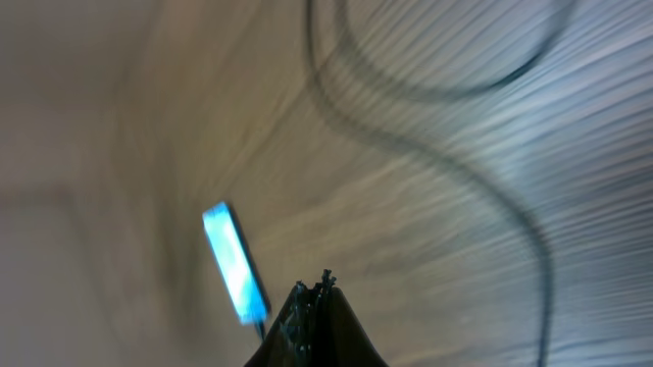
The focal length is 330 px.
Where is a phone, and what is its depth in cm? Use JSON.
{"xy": [250, 302], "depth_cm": 44.5}
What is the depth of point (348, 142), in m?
0.31
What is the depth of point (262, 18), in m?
0.35
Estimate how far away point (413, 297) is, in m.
0.29
